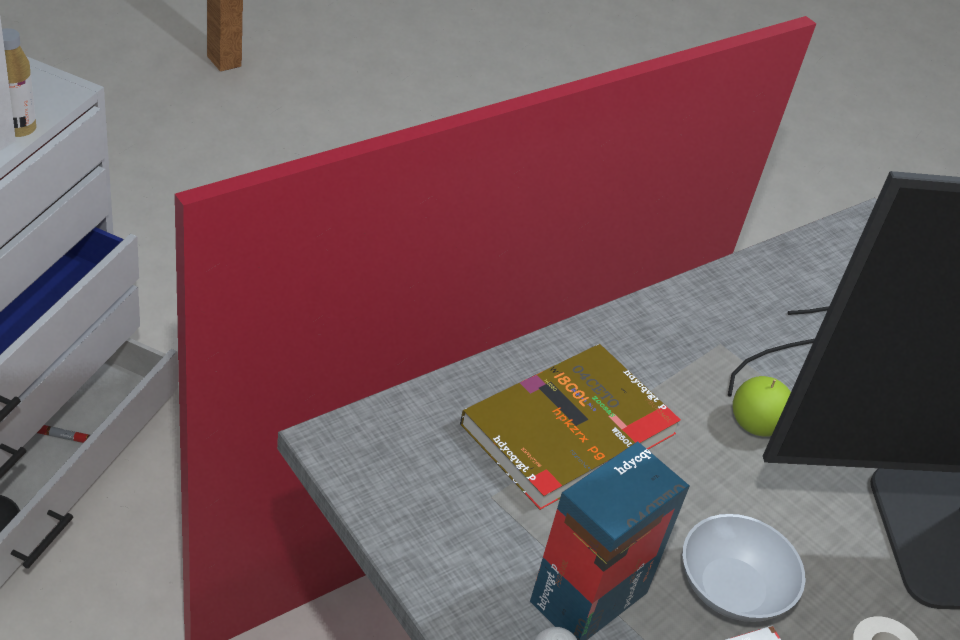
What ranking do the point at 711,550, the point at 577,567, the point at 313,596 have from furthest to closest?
the point at 313,596 > the point at 711,550 > the point at 577,567

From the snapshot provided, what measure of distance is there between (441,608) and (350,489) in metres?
0.154

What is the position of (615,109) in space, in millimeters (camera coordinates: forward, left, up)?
(1596, -164, 255)

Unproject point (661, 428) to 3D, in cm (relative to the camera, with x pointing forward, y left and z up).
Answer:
(134.1, -18.4, -11.0)

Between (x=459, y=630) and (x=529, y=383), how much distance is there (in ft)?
0.969

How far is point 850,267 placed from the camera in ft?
3.444

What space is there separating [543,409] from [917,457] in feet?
1.186

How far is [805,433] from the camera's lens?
118.6 centimetres

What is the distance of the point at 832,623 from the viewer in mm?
1224

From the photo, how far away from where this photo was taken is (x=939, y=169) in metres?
3.002

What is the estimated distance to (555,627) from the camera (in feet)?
3.726

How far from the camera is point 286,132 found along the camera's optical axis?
2.755m

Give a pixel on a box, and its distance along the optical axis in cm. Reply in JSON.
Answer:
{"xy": [607, 541], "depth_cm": 106.4}

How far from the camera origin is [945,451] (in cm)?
121.4

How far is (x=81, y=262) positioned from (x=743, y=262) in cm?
105.0

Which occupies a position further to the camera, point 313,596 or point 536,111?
point 313,596

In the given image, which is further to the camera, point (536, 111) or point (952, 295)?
point (536, 111)

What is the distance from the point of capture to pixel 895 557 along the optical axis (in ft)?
4.222

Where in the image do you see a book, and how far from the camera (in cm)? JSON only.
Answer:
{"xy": [567, 423], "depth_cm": 132.7}
